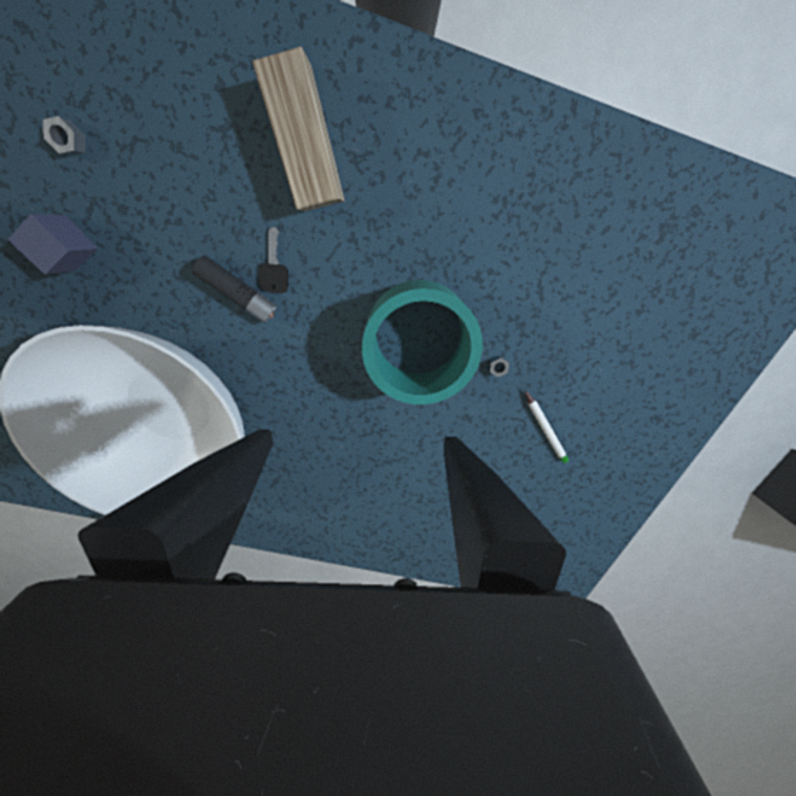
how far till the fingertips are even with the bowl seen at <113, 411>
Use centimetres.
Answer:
Around 18.2 centimetres to go.
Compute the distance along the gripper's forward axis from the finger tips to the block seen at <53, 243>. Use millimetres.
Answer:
161 millimetres ahead.
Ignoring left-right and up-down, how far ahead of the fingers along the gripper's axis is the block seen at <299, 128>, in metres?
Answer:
Around 0.163 metres forward.
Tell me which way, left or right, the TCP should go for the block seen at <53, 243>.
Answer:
The answer is left.
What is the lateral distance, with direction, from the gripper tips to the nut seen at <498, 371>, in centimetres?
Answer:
Looks like 10.7 centimetres to the right.
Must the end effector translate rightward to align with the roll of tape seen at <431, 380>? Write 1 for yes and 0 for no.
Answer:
1
